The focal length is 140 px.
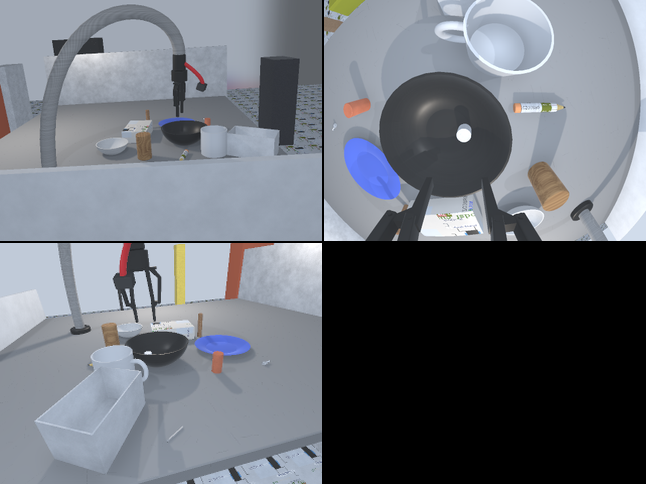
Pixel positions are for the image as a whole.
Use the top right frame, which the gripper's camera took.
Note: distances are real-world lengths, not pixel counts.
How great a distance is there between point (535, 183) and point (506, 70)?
198 millimetres

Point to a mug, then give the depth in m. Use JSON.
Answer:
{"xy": [503, 35], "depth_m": 0.183}

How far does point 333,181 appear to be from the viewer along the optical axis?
23.7cm

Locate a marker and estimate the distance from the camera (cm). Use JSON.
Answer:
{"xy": [536, 107], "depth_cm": 20.7}

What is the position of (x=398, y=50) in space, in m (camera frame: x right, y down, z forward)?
(-0.138, -0.119, 0.177)

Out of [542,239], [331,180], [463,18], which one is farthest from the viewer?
[542,239]

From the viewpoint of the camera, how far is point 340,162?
220 millimetres

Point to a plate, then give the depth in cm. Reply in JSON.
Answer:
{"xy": [371, 169], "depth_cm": 22.7}

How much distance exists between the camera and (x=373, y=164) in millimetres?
225

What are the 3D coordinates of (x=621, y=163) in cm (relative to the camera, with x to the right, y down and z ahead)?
(46.9, 12.7, 29.6)

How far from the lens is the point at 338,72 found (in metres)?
0.164

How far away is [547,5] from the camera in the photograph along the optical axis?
172 millimetres

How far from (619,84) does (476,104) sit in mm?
352

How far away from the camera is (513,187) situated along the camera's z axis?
0.267 m

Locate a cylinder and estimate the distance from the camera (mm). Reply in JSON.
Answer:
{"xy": [548, 186], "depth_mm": 189}

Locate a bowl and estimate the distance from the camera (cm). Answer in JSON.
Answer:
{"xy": [432, 131], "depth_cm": 21.6}

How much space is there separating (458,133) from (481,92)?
0.070 metres

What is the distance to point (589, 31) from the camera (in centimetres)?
18.8

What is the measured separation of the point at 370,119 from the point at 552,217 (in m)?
0.543

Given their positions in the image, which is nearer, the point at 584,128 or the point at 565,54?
the point at 565,54

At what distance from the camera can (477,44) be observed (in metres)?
0.185

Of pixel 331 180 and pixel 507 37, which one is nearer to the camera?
pixel 507 37

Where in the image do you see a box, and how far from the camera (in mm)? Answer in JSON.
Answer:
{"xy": [451, 217], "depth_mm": 221}
